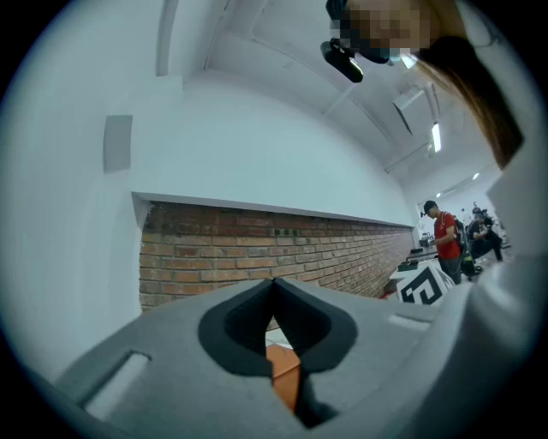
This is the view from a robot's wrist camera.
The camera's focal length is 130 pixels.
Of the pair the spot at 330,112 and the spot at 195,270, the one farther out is the spot at 330,112.
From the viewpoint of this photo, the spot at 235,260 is 635 millimeters away.
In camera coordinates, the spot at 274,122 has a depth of 947 millimeters.
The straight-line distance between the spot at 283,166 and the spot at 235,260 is 632 millimeters.
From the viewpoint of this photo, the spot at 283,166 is 804 millimeters away.
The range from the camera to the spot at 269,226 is 786 millimeters.
